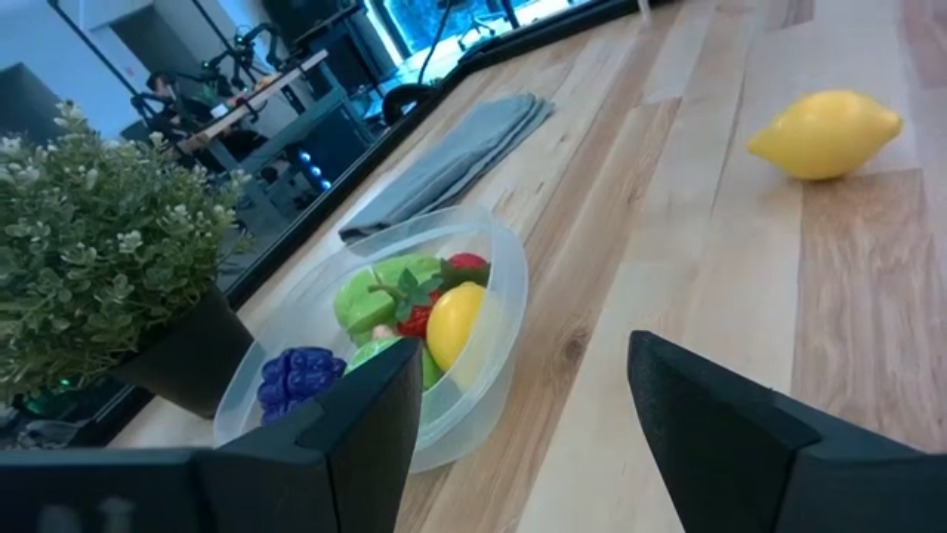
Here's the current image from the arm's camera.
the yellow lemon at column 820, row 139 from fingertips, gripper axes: Right 0.160 m; up 0.036 m; forward 0.149 m
